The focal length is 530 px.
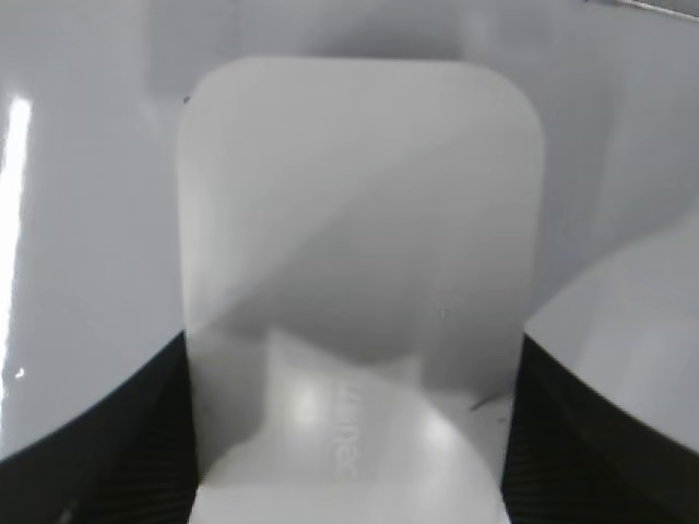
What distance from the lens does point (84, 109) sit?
12.4 cm

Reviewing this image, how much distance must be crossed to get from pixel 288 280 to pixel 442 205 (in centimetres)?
3.0

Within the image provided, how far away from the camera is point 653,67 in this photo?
0.382ft

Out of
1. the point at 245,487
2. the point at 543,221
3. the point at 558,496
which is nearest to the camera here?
the point at 558,496

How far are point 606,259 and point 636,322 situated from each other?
19mm

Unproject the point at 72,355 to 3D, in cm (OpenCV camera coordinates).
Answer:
(-7.3, 3.0, 14.1)

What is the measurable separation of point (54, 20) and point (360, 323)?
0.311ft

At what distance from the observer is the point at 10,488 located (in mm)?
65

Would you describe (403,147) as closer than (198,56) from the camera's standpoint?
Yes

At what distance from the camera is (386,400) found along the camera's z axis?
9.9cm

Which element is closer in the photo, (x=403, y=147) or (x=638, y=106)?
(x=403, y=147)

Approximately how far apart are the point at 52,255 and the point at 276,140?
0.257 ft

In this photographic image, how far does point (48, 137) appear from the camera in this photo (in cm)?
12.6

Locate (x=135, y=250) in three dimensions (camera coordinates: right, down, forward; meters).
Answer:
(-0.053, 0.002, 0.133)

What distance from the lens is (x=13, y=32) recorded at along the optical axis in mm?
119

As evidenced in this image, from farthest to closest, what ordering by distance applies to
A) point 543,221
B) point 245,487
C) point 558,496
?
1. point 543,221
2. point 245,487
3. point 558,496

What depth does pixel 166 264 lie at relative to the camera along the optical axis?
0.438 ft

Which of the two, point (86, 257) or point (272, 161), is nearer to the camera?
point (272, 161)

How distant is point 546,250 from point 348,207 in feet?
0.20

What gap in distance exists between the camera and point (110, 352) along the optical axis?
140 mm

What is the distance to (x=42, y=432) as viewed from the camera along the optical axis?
0.15 meters

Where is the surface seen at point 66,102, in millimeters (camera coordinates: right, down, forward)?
(-65, -32, 123)

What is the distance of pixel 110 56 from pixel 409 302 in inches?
3.39
